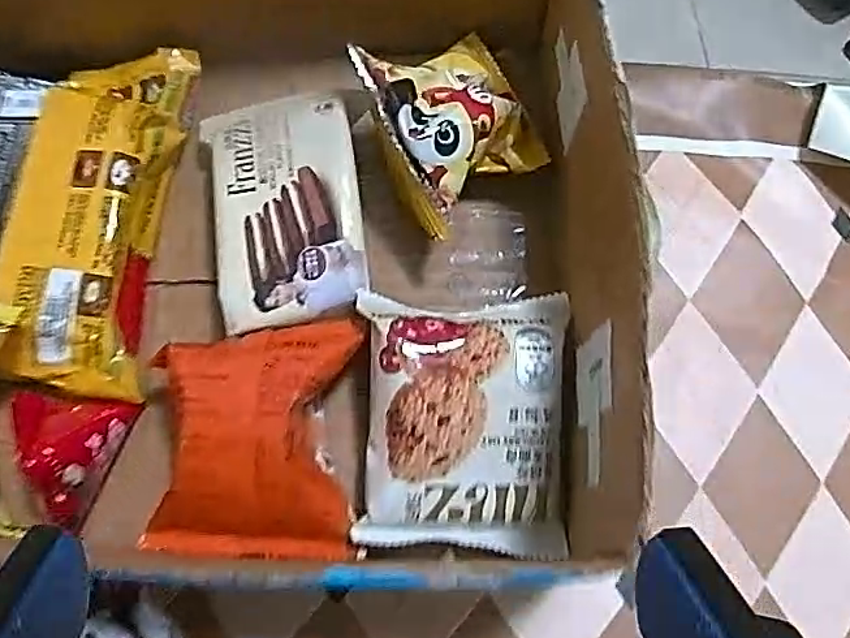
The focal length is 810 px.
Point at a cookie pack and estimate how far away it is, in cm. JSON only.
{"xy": [470, 427], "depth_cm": 28.7}
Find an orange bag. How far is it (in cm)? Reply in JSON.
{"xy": [255, 440], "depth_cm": 28.5}
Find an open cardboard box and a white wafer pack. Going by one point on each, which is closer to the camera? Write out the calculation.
Open cardboard box: pixel (600, 219), depth: about 26.9 cm
White wafer pack: pixel (288, 206), depth: about 32.6 cm
Compare the depths: 26.9 < 32.6
Closer: open cardboard box
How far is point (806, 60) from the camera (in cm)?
115.0
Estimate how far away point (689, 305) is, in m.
0.33
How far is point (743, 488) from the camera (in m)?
0.30
